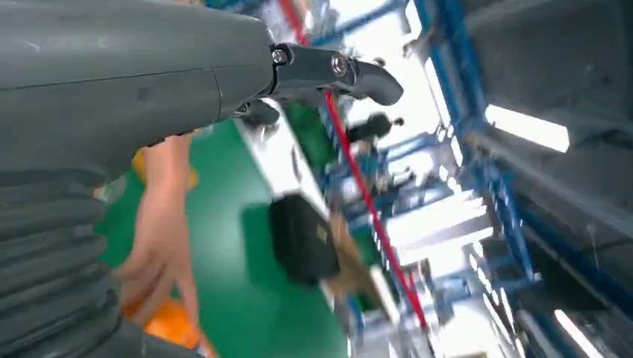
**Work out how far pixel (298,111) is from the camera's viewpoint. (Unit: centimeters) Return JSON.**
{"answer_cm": 230}

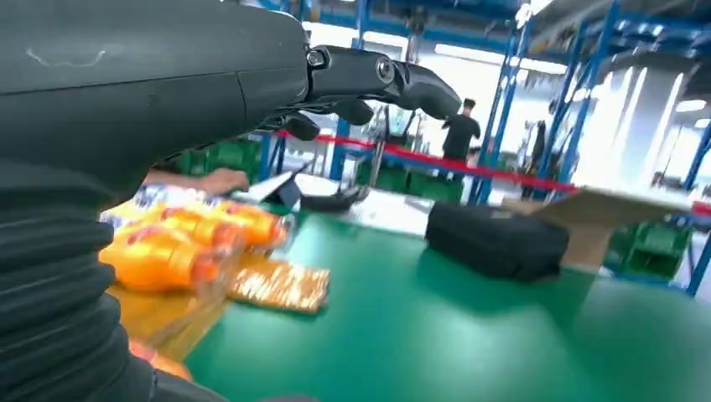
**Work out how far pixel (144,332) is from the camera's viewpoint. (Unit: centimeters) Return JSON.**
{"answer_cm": 35}

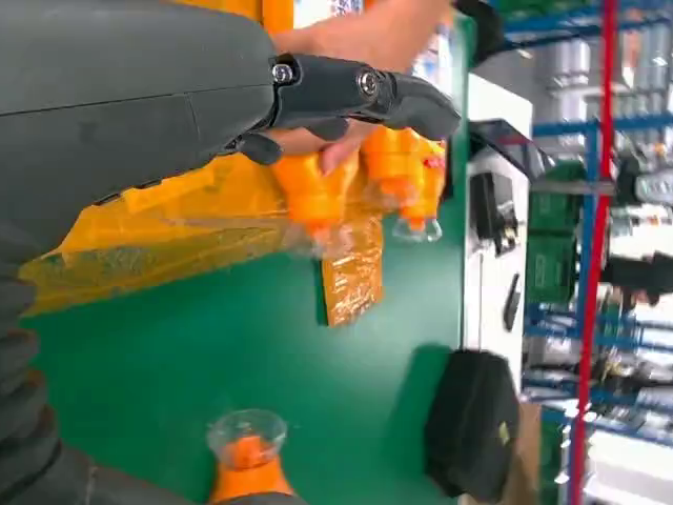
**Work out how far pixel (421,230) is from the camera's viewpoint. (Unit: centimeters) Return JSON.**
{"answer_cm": 57}

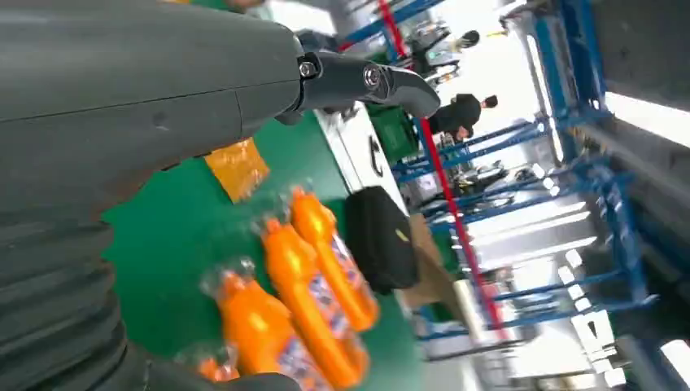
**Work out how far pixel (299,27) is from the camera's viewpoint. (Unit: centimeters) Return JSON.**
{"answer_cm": 91}

